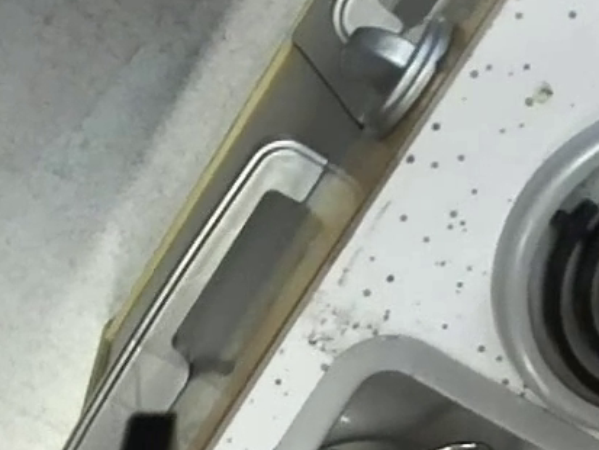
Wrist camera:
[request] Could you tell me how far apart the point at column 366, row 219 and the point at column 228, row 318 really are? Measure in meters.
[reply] 0.181
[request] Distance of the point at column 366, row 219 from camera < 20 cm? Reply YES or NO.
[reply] NO.
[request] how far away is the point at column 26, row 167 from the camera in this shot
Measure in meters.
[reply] 0.982
